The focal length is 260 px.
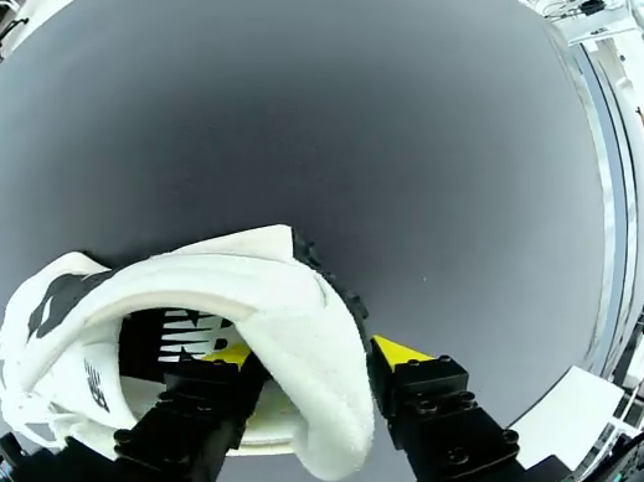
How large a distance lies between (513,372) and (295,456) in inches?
9.95

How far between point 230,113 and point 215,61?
0.152 ft

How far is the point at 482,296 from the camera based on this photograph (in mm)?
193

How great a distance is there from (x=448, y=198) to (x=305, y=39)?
0.160m

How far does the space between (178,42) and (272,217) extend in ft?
0.510

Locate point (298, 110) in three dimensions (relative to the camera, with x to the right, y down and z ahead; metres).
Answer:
(-0.015, -0.084, 0.153)

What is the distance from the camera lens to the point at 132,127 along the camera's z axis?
5.16 inches

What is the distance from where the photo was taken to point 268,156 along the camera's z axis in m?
0.152

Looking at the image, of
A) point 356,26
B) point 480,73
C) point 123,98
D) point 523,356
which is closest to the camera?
point 123,98

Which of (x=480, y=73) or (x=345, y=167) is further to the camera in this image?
(x=480, y=73)

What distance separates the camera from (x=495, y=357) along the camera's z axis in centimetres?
20.6

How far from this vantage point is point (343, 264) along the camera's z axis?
0.166 m

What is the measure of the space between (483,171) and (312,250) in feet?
0.518

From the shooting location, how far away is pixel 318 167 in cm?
15.9

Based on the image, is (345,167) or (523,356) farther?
(523,356)

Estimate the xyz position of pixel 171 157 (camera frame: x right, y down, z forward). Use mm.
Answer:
(-94, -52, 140)

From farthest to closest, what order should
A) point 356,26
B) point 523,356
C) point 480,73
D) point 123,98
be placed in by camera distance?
point 523,356
point 480,73
point 356,26
point 123,98

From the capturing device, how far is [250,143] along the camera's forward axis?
0.490 ft

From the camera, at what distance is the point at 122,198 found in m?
0.135

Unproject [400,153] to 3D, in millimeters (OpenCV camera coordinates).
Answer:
(54, -61, 169)

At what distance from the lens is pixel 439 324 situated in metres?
0.186

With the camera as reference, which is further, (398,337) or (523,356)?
(523,356)

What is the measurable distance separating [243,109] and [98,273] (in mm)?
146
